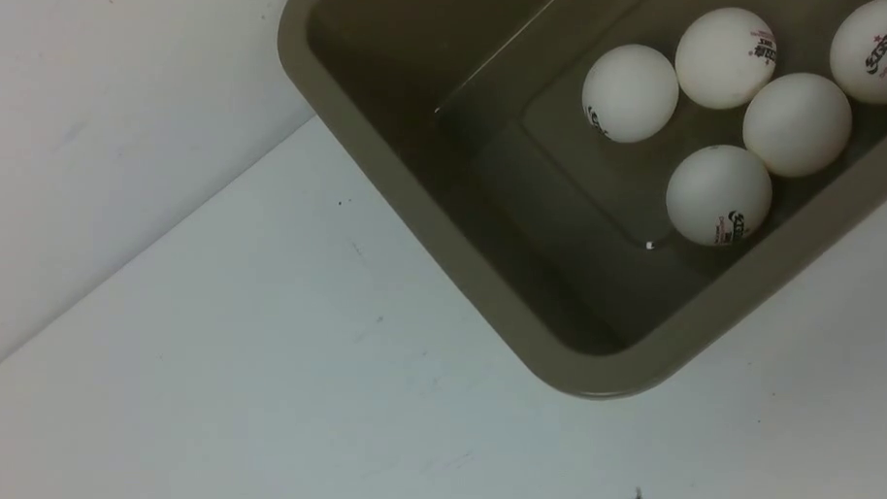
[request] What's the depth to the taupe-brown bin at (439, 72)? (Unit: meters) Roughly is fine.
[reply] 0.41 m
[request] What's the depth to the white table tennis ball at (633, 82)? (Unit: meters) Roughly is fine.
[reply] 0.36 m
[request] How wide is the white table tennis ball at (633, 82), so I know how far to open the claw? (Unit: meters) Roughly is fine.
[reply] 0.04 m
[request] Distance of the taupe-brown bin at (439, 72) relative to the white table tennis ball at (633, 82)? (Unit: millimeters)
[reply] 96 mm
